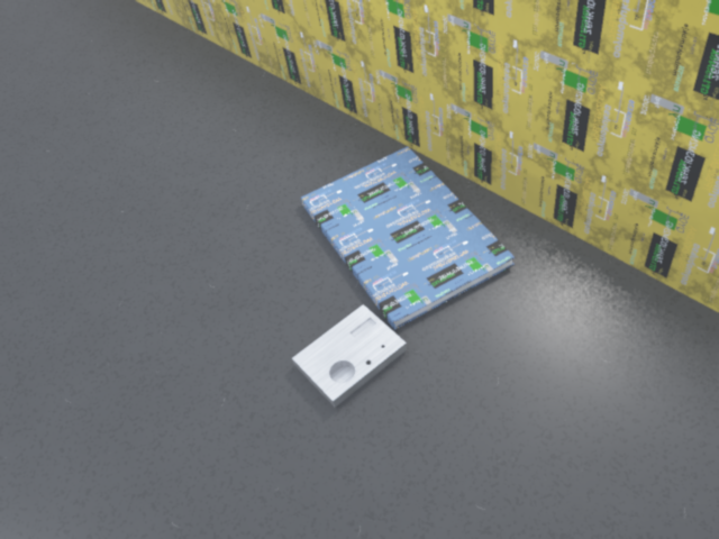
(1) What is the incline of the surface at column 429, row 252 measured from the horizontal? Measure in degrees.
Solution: 0
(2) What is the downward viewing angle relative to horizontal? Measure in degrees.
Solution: 50
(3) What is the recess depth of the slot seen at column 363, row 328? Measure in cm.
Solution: 0.3
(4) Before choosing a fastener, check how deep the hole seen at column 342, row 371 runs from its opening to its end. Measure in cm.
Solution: 1.2
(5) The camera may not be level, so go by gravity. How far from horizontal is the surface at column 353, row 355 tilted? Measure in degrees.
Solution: 1
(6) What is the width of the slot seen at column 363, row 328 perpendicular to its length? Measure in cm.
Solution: 1.1
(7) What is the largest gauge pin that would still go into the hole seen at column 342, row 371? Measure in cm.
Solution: 2.5
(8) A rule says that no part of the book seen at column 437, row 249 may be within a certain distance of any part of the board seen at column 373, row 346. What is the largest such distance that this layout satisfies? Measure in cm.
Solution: 0.7
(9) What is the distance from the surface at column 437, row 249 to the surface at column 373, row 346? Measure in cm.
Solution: 13.7
